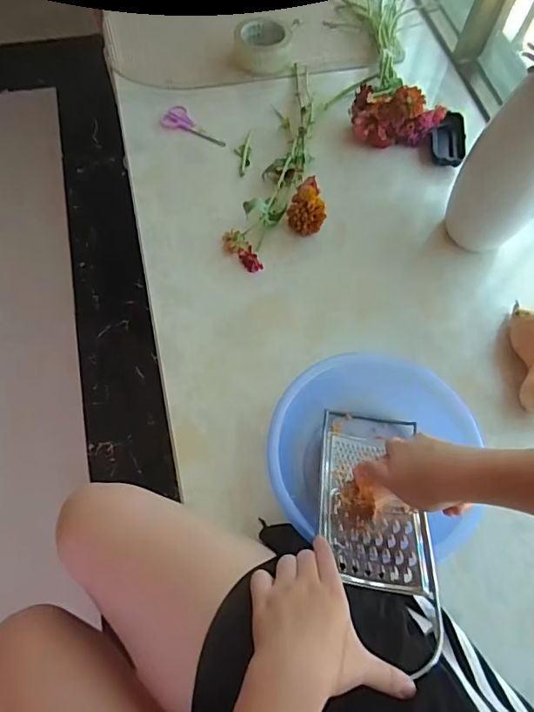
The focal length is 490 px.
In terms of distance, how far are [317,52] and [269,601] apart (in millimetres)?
917

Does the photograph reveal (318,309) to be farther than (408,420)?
Yes

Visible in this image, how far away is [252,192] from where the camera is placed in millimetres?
756

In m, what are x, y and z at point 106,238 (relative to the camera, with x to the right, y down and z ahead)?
(-0.398, -0.290, 1.222)

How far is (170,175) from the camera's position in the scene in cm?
75.7

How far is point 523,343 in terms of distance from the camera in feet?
2.06

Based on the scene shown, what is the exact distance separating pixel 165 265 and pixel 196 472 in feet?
0.96

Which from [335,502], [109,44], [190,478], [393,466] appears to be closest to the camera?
[393,466]

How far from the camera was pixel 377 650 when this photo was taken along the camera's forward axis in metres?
0.39

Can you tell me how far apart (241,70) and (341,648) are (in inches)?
34.49

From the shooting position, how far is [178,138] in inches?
30.96

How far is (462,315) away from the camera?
69.9cm

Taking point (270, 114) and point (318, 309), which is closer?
point (318, 309)

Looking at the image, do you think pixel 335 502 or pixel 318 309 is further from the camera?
pixel 318 309

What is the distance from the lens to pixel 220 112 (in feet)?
2.66

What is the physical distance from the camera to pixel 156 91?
2.696 ft

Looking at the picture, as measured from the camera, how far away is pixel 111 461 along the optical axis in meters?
1.02

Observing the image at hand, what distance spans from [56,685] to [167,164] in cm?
68.0

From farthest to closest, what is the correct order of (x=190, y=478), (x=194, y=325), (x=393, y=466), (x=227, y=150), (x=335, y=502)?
(x=227, y=150)
(x=194, y=325)
(x=190, y=478)
(x=335, y=502)
(x=393, y=466)

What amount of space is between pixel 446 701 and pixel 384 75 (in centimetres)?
86.0

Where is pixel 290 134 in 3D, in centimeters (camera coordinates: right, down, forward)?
(3.8, -35.4, 78.8)

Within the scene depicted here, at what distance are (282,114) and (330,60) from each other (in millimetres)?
200

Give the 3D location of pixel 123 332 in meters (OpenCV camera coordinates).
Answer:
(-0.338, -0.056, 1.156)
